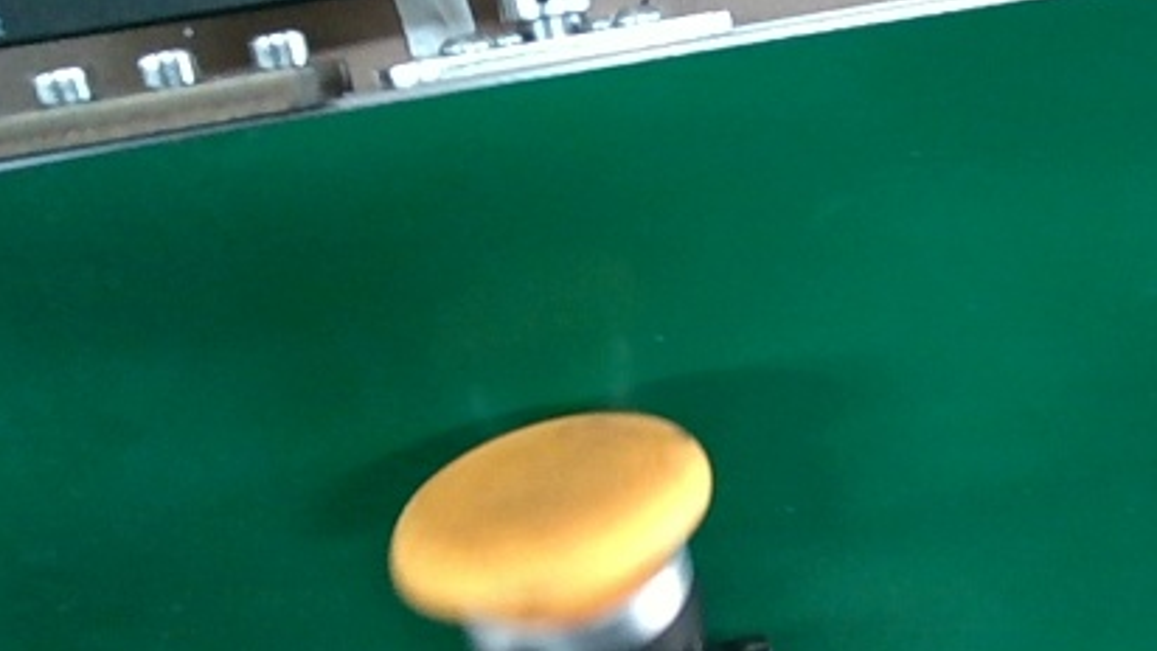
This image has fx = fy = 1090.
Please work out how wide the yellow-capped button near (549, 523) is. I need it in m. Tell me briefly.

Something like 0.039 m.

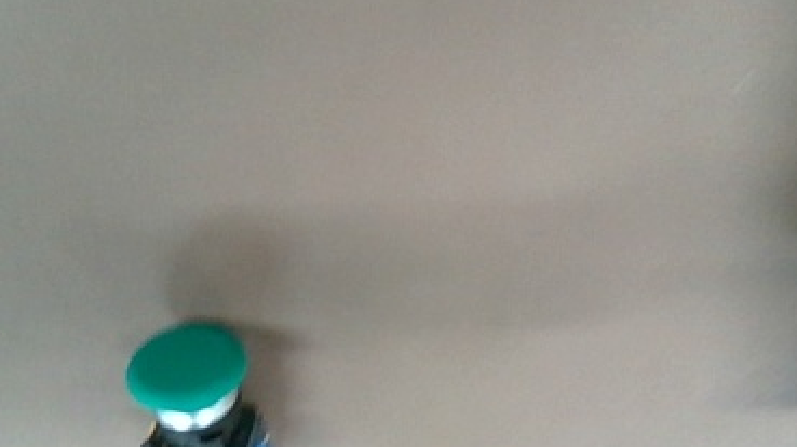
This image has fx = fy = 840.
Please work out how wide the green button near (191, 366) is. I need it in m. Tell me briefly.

Something like 0.037 m.

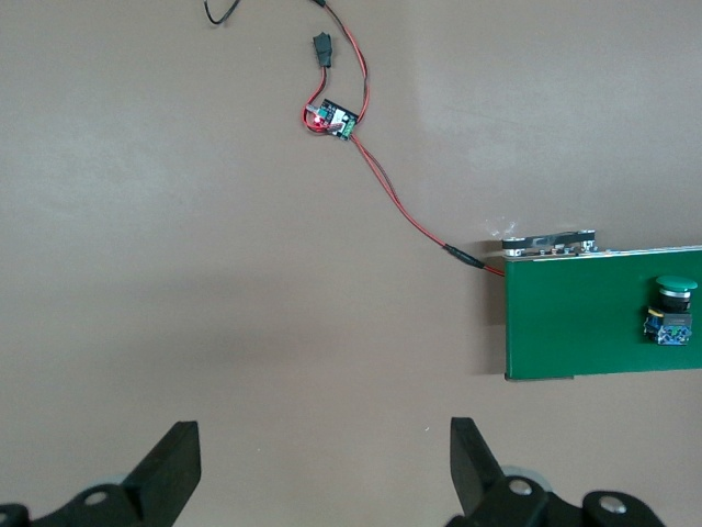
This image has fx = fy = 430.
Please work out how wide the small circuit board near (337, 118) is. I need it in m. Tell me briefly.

Something like 0.035 m.

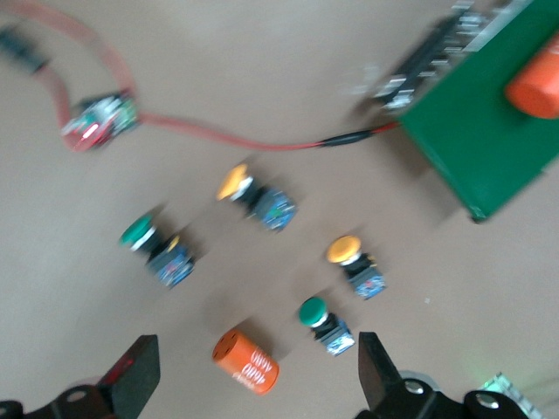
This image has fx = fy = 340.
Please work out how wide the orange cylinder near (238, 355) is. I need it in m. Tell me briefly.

Something like 0.046 m.

